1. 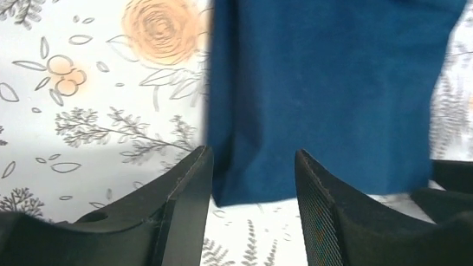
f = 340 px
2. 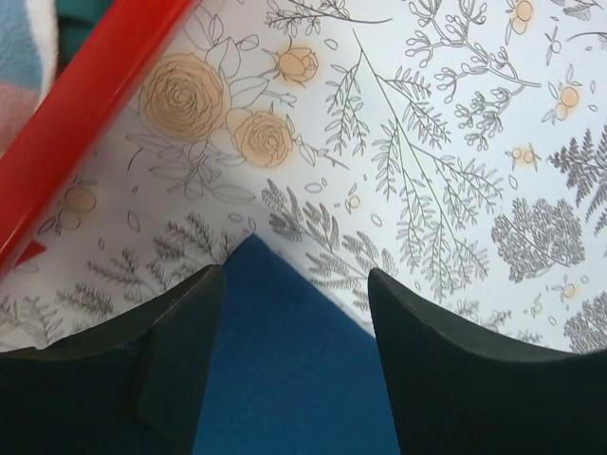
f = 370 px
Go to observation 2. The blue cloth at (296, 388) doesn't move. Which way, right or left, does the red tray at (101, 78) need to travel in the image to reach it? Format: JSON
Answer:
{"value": "right"}
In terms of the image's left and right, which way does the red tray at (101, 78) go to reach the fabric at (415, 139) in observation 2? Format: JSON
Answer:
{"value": "right"}
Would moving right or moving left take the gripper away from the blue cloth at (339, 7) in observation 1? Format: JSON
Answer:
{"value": "left"}
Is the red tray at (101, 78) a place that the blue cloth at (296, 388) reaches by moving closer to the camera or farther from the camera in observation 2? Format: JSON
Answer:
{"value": "closer"}
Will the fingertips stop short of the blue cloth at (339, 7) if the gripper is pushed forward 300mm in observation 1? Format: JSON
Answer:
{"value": false}
